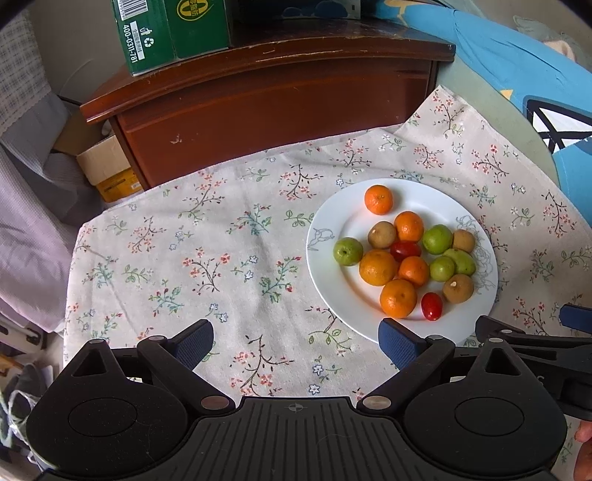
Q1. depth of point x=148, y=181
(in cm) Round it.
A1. 33 cm

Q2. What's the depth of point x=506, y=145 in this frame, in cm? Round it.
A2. 24 cm

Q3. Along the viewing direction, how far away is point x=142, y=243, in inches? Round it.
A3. 12 in

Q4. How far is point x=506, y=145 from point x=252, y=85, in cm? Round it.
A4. 31 cm

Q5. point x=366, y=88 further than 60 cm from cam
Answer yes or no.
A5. no

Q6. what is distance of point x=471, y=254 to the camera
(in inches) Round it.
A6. 10 in

